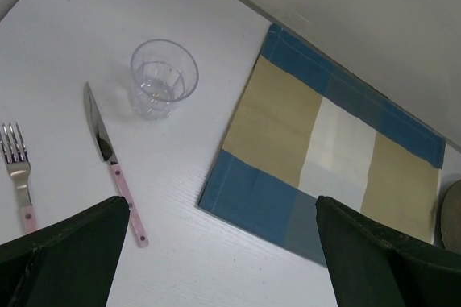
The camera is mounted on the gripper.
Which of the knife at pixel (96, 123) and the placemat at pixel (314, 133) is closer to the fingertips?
The knife
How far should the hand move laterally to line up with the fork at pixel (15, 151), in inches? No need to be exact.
Left: 10 in
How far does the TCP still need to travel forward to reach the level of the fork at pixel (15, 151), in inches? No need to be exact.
Around 7 in
